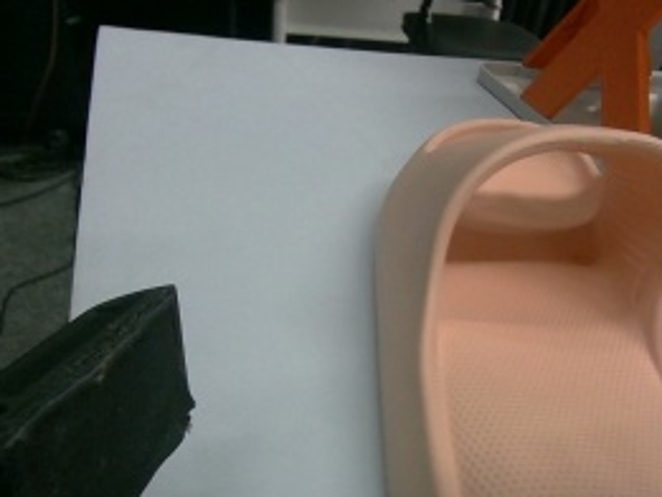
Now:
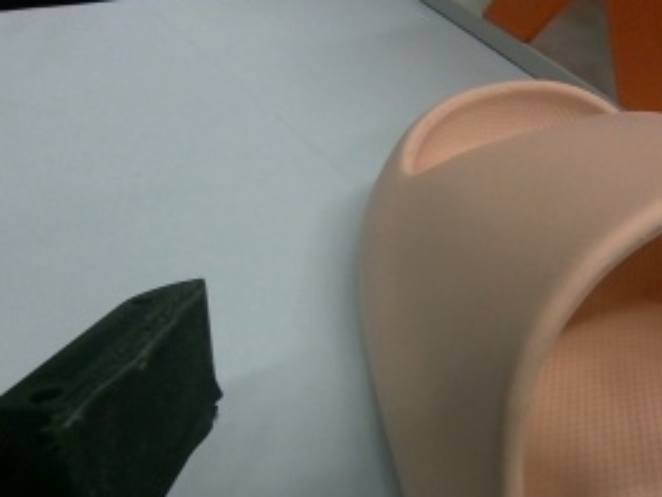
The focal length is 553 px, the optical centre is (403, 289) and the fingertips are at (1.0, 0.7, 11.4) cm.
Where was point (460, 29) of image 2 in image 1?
[503, 105]
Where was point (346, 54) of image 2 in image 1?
[414, 105]
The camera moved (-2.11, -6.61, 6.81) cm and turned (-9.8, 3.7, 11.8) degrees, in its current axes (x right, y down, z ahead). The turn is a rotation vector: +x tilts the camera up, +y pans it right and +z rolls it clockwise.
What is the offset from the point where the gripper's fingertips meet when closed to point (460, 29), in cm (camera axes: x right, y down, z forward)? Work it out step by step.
Match in image 1: (503, 105)
Lens distortion: small
Without the rotation = (503, 105) rotated by (9.8, -3.7, -11.8) degrees = (421, -20)
Disparity in y = -20 - 29 = -49 px
Pixels from centre = -20 - 289 = -309 px
Depth = (focal length * move down - pixels from centre * move ahead) / disparity = (553 * (-6.61) - (-309) * 6.81) / (-49) = (-3655.33 - (-2104.29)) / (-49) = -1551.04 / (-49) = 31.7 cm
Right of the camera ≈ 3.3 cm
Down from the camera ≈ -15.1 cm
Offset = (right, down, depth) - fingertips = (3.3, -15.1, 31.7) - (1.0, 0.7, 11.4) = (2.3, -15.8, 20.3) cm
Between the fingers? no
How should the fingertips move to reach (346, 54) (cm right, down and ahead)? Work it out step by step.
Match in image 1: (414, 105)
Lens distortion: small
Without the rotation = (414, 105) rotated by (9.8, -3.7, -11.8) degrees = (327, -2)
Disparity in y = -2 - 54 = -56 px
Pixels from centre = -2 - 289 = -291 px
Depth = (focal length * move down - pixels from centre * move ahead) / disparity = (553 * (-6.61) - (-291) * 6.81) / (-56) = (-3655.33 - (-1981.71)) / (-56) = -1673.62 / (-56) = 29.9 cm
Right of the camera ≈ -3.1 cm
Down from the camera ≈ -12.9 cm
Offset = (right, down, depth) - fingertips = (-3.1, -12.9, 29.9) - (1.0, 0.7, 11.4) = (-4.1, -13.6, 18.5) cm
Between the fingers? no
